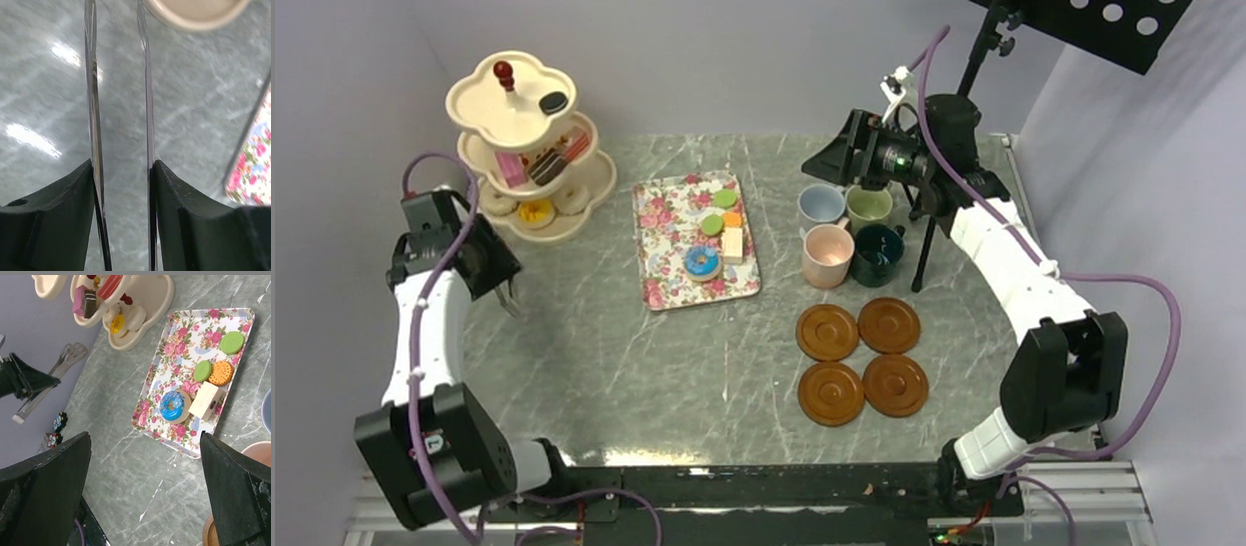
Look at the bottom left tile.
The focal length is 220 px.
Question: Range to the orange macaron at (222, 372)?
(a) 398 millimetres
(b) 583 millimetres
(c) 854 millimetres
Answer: (a) 398 millimetres

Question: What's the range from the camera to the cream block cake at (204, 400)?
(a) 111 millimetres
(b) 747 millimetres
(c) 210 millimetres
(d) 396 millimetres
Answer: (d) 396 millimetres

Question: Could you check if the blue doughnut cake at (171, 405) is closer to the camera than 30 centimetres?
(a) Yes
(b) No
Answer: (b) No

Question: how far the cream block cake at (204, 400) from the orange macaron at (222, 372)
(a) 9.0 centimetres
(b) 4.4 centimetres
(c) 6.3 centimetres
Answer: (c) 6.3 centimetres

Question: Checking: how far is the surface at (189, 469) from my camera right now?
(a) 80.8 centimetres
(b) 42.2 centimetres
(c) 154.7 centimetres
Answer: (b) 42.2 centimetres

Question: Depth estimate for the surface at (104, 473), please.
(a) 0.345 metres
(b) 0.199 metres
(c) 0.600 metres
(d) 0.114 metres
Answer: (c) 0.600 metres

